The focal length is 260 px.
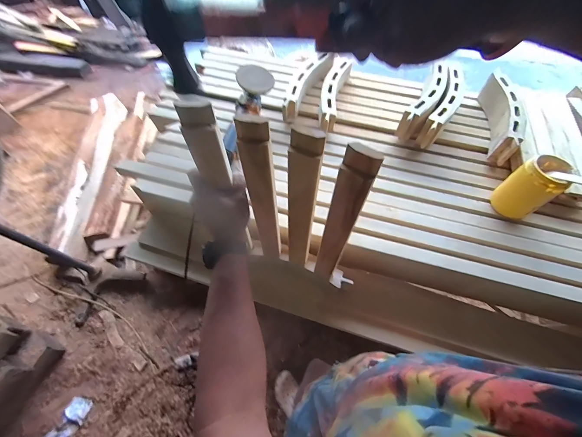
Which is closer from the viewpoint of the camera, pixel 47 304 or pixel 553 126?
pixel 553 126

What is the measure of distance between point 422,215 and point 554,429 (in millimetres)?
530

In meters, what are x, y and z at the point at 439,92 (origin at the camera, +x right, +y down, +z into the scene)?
(0.432, -0.365, 0.765)

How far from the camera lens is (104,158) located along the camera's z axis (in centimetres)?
174.5

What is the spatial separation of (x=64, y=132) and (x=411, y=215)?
2552mm

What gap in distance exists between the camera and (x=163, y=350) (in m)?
1.327

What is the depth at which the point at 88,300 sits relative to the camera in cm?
142.2

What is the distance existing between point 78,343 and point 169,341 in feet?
1.477

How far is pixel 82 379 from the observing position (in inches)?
49.27

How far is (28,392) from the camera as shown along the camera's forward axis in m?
1.203

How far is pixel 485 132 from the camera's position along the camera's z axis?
80.8cm

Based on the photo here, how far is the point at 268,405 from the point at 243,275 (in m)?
1.127

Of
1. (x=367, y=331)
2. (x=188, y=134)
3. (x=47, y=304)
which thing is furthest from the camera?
(x=47, y=304)

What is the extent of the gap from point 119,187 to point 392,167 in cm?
165.1

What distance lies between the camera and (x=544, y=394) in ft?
0.675

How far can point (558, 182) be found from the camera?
553 millimetres

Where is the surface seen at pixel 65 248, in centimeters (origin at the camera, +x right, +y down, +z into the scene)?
(-124.1, 16.6, 144.9)

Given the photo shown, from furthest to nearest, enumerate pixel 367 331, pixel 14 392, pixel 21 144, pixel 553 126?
1. pixel 21 144
2. pixel 14 392
3. pixel 553 126
4. pixel 367 331

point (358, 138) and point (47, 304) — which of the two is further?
point (47, 304)

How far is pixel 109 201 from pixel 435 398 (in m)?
1.866

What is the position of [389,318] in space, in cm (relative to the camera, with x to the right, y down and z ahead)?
(24.0, 24.3, 64.3)

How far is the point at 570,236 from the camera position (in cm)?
65.0
